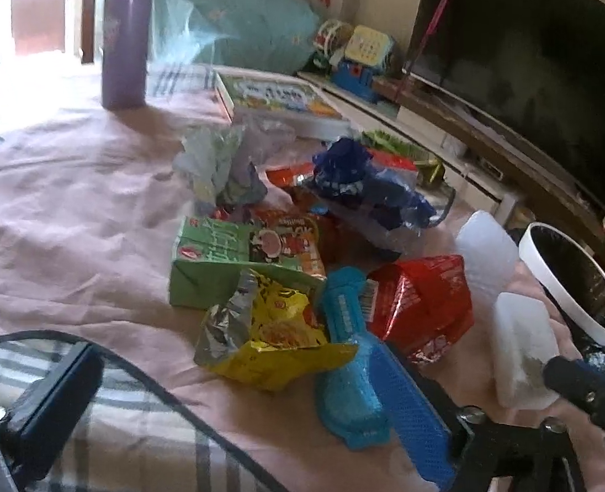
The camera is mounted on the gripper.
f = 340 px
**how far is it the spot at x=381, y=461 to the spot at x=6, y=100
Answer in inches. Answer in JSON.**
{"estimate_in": 24.0}

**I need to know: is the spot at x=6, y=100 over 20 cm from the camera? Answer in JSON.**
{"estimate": true}

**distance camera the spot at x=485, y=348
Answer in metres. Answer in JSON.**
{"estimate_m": 0.223}

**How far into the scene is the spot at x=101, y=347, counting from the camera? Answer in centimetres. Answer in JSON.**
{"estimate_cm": 14.8}

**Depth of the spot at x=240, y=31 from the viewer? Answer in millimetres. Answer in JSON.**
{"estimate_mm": 1421}

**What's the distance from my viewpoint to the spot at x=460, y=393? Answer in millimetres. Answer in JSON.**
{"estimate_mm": 186}

